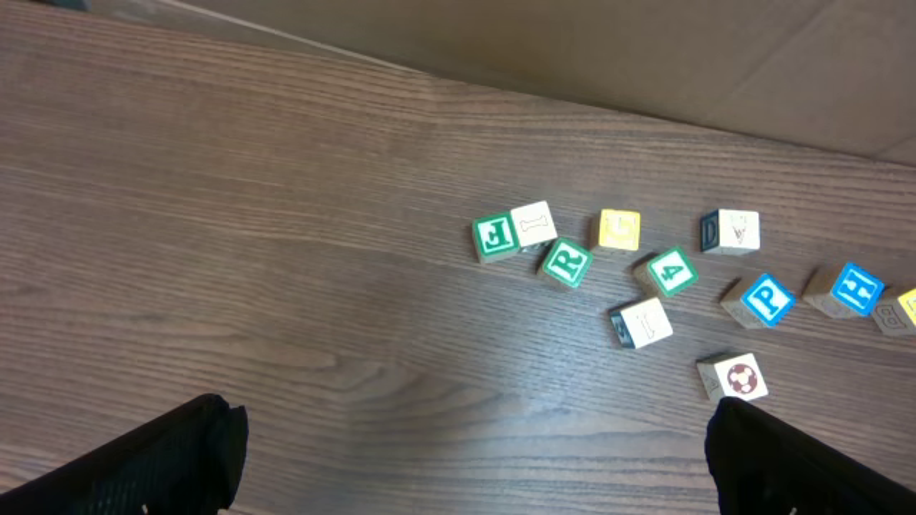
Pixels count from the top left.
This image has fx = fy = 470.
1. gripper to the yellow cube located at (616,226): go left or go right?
right
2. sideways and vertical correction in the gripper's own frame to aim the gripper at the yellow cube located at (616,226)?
12.0 centimeters right / 6.3 centimeters down
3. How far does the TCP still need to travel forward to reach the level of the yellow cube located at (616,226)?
26.0 centimeters
